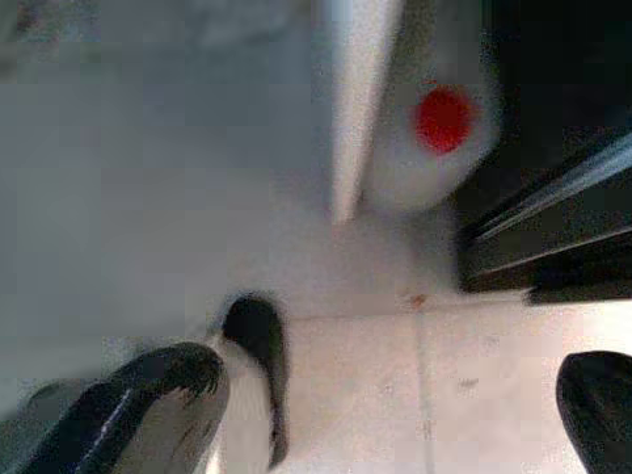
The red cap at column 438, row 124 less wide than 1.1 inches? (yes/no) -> No.
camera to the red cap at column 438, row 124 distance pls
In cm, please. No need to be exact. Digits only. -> 38
